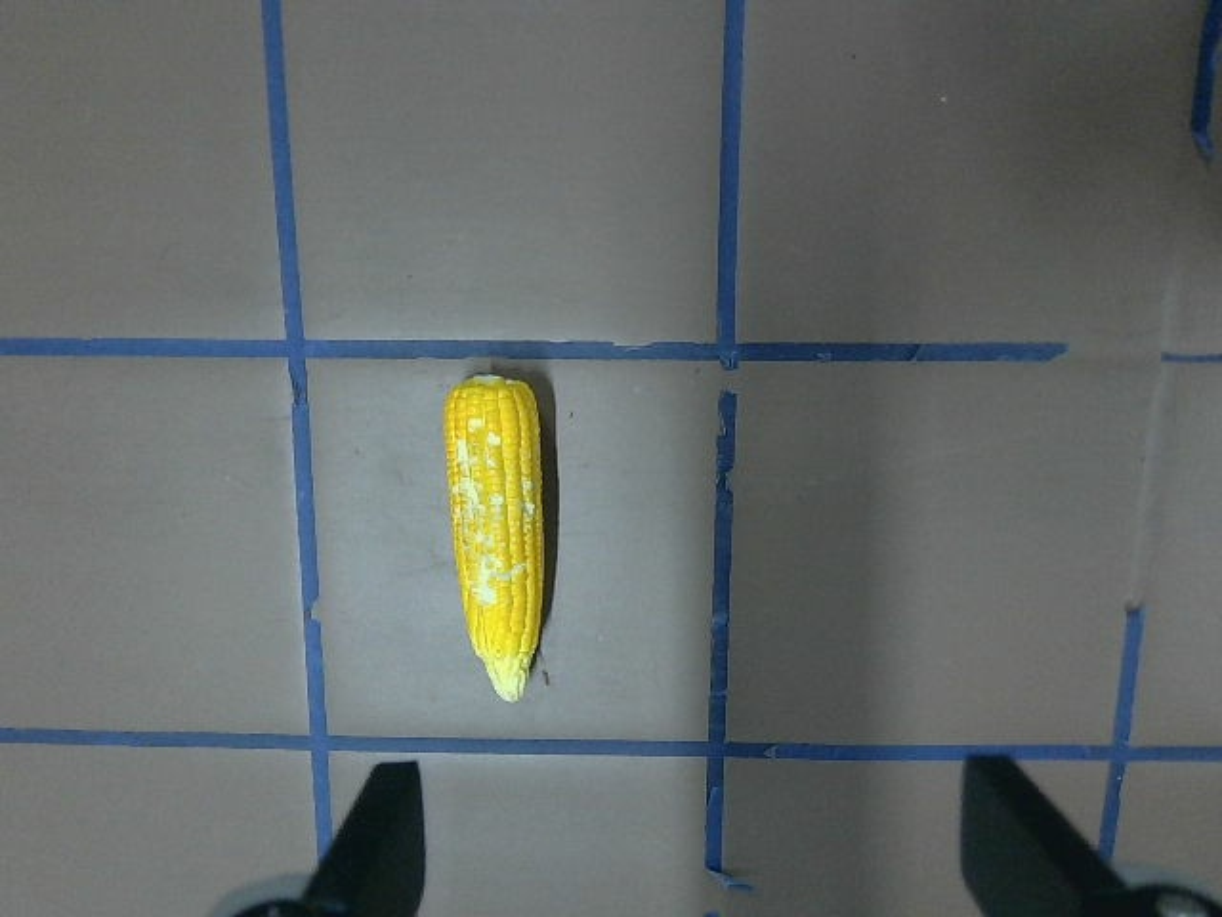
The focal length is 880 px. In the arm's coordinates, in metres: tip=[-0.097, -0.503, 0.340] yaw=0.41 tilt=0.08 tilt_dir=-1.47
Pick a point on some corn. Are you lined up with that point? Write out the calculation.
Corn: pixel (489, 409)
Going straight down, the gripper lands at: (653, 449)
Gap right in the image ≈ -0.085 m
Gap up in the image ≈ 0.029 m
Image right, in the arm's axes = (cos(yaw), sin(yaw)) = (cos(0.41), sin(0.41)) = (0.917, 0.399)
Image up, in the arm's axes = (-sin(yaw), cos(yaw)) = (-0.399, 0.917)
Move = gap right · image right + gap up · image up = -0.085 · (0.917, 0.399) + 0.029 · (-0.399, 0.917) = (-0.090, -0.007) m
New position = tip + move = (-0.097, -0.503) + (-0.090, -0.007) = (-0.187, -0.510) m
Length of the move = √((-0.090)² + (-0.007)²) = 0.090 m
Lined up (within 0.02 m)? 0.090 ≥ 0.02, so no
